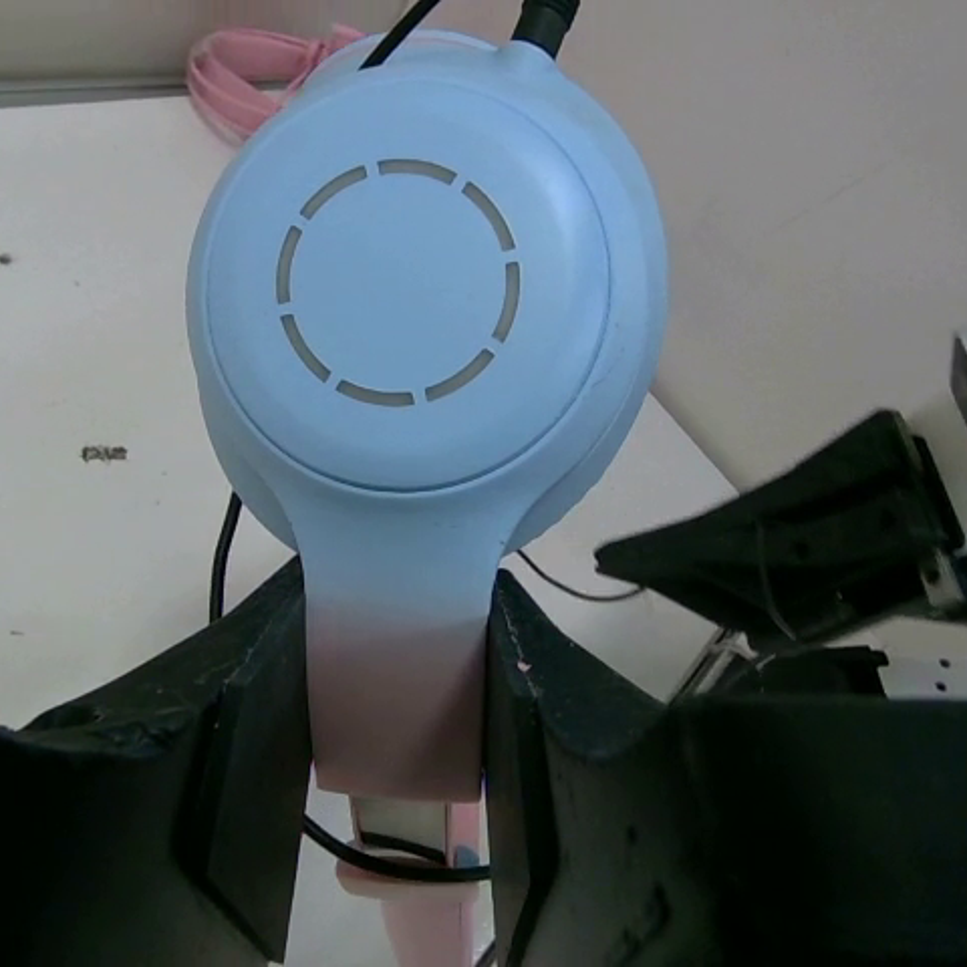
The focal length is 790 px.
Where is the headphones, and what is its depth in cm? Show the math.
Pixel: (426, 277)
Opposite edges: (189, 317), (590, 484)
Apparent size = sqrt((590 - 189)^2 + (484 - 317)^2) = 434 px
Real size: about 6.3 cm
Distance from the camera = focal length * real size / apparent size = 790 * 6.3 / 434 = 11.5 cm
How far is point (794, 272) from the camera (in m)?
0.732
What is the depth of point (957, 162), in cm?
62.1
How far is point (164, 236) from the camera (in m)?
0.631
